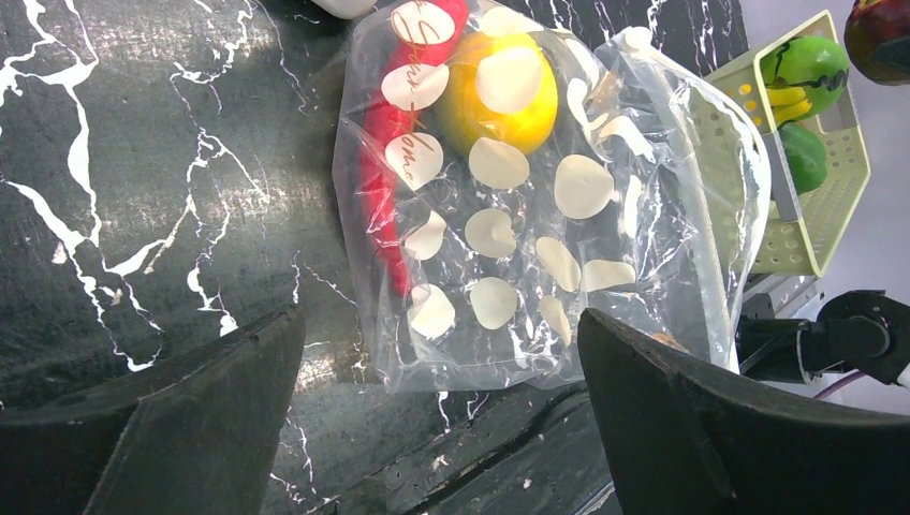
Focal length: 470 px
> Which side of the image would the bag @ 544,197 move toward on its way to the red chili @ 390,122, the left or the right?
left
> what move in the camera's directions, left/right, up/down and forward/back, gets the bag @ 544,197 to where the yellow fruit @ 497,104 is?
24 millimetres left / 38 millimetres up / 17 millimetres back
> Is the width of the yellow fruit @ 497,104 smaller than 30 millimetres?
no
